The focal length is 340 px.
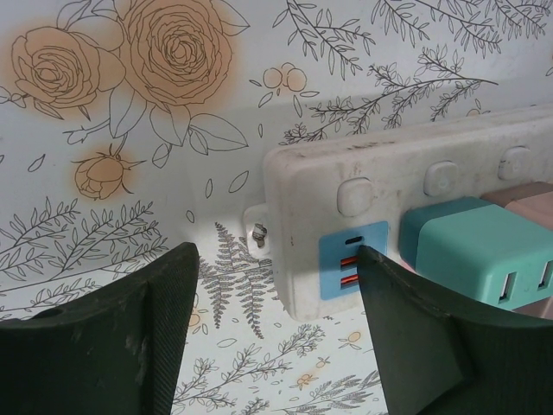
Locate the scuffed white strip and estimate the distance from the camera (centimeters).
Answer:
(432, 156), 14.2 centimeters

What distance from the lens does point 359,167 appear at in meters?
0.13

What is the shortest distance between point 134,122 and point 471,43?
0.16 meters

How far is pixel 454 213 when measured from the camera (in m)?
0.14

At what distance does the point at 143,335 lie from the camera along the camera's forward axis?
8.9 centimetres

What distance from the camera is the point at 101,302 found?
8.2 cm

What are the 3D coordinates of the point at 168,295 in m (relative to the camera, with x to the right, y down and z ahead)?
(-0.034, 0.028, 0.109)

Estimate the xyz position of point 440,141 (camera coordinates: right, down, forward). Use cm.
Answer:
(7.0, -2.8, 14.1)

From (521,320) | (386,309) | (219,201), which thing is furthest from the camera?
(219,201)

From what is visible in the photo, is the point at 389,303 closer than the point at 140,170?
Yes

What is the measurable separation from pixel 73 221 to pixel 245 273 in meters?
0.08

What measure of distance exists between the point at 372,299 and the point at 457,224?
4.6cm

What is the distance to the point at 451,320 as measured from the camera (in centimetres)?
6.8

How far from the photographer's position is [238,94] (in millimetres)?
138

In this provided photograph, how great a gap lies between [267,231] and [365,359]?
0.13m

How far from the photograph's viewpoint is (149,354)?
94mm

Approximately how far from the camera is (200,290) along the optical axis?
0.17 metres

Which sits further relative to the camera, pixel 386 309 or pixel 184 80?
pixel 184 80
